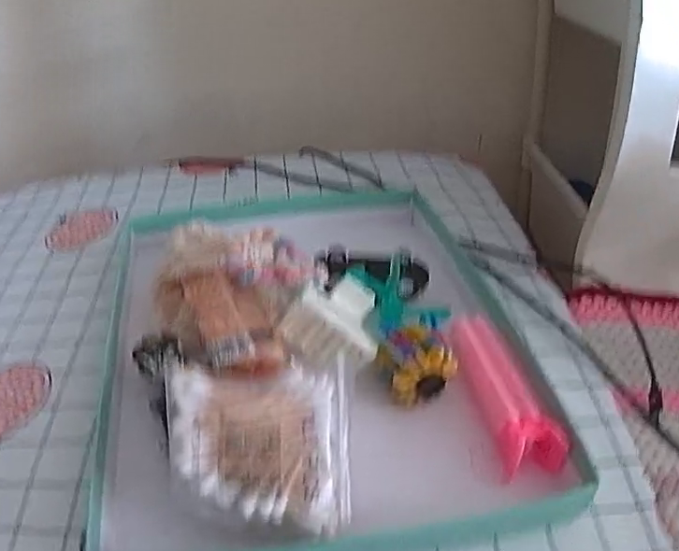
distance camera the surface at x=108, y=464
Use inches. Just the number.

10.2

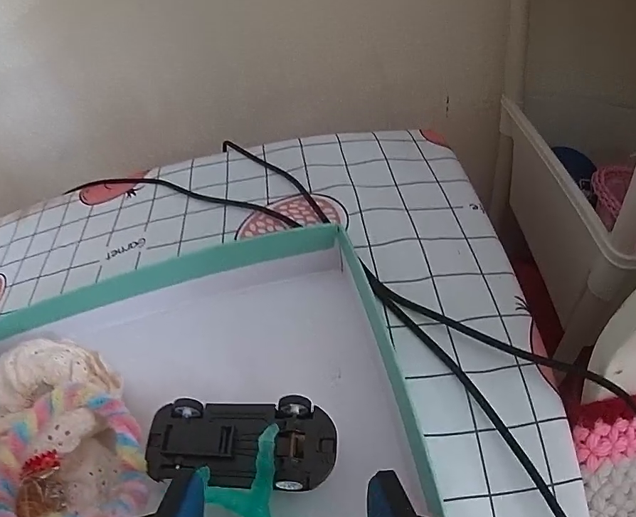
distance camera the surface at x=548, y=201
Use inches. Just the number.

12.5

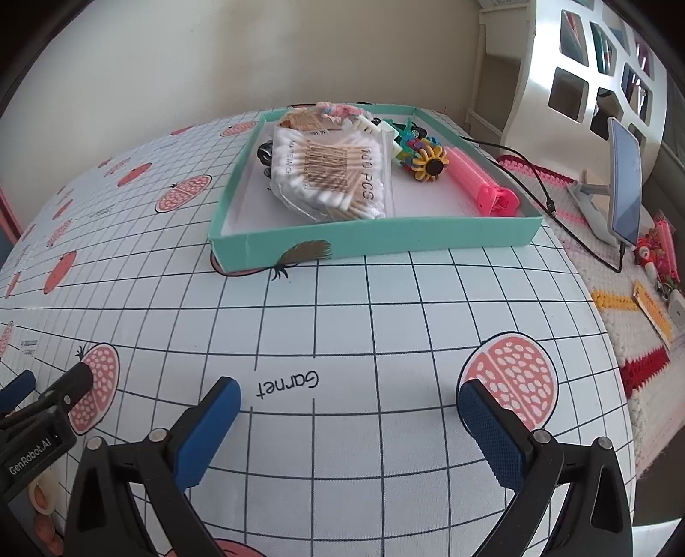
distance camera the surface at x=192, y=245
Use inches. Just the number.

6.9

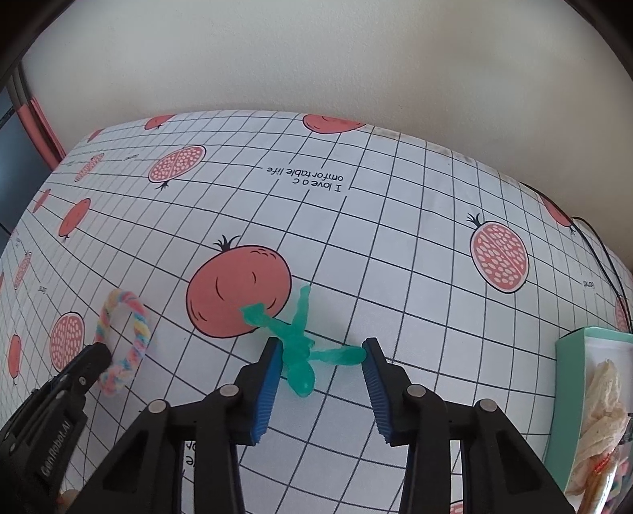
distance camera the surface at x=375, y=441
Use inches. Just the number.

3.9

